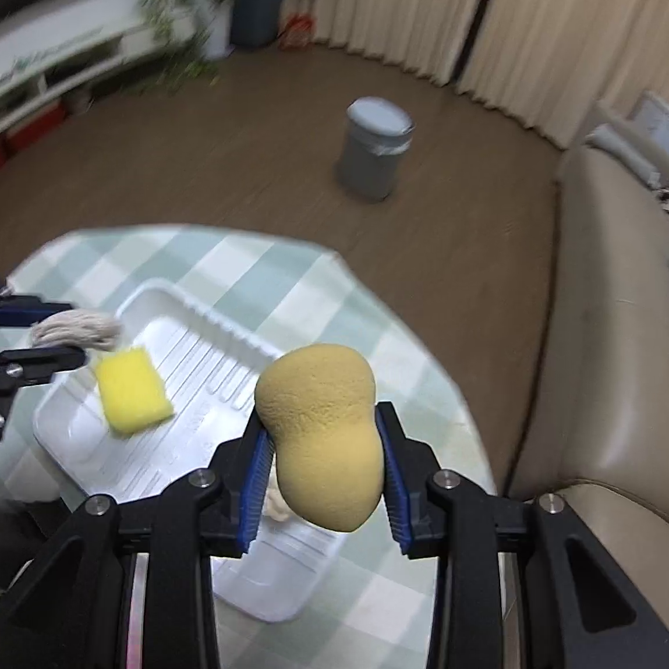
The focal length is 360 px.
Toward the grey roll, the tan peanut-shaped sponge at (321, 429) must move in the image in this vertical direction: up.
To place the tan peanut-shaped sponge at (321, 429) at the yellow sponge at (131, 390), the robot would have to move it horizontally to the left in the image.
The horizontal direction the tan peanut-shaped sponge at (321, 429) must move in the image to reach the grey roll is left.
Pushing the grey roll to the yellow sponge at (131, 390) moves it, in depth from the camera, farther
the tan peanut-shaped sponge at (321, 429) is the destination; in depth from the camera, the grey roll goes closer
